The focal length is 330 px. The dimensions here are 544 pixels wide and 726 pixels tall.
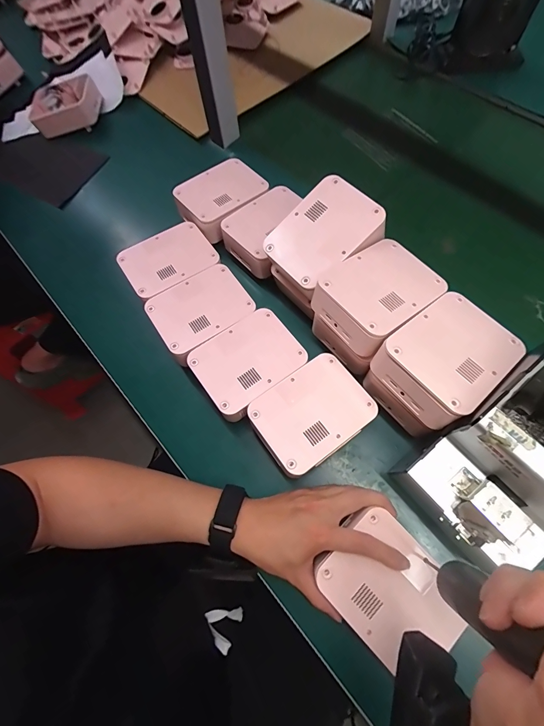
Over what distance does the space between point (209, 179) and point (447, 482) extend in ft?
1.71

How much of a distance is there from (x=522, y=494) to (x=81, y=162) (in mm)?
965

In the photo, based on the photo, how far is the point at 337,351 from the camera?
0.42 metres

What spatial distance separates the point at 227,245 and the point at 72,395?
102.5 centimetres

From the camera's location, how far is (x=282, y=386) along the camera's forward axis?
1.277 ft

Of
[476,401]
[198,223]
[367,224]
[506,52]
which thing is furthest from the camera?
[506,52]

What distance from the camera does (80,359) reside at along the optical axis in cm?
94.4

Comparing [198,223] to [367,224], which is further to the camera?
[198,223]

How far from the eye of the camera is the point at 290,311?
20.48 inches

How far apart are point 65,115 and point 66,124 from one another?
2.7 cm

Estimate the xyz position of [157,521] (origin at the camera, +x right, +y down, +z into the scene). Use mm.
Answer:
(-120, 166, 346)

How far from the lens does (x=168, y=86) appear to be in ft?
2.36

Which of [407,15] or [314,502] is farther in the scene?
[407,15]

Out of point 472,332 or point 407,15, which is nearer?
point 472,332

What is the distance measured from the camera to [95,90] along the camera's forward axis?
0.64 m

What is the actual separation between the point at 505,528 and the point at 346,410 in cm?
17.1

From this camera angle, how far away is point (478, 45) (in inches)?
24.79

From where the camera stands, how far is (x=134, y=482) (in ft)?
1.16

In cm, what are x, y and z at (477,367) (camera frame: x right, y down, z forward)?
(19.7, 0.4, 31.5)

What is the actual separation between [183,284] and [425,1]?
842mm

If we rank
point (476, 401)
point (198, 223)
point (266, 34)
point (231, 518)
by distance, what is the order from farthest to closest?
point (266, 34)
point (198, 223)
point (231, 518)
point (476, 401)

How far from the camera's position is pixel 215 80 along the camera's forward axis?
0.51 m

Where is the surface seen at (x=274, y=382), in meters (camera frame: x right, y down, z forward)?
(0.003, 0.023, 0.393)
